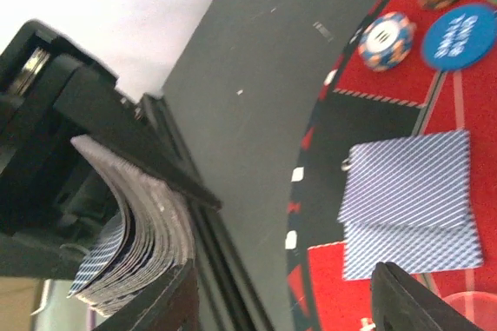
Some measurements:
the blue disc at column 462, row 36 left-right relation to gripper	Right
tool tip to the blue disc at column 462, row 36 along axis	17 centimeters
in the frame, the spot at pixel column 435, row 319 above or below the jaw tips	Below
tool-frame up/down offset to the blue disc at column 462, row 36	Up by 5 centimeters
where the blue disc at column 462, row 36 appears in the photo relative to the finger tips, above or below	Above
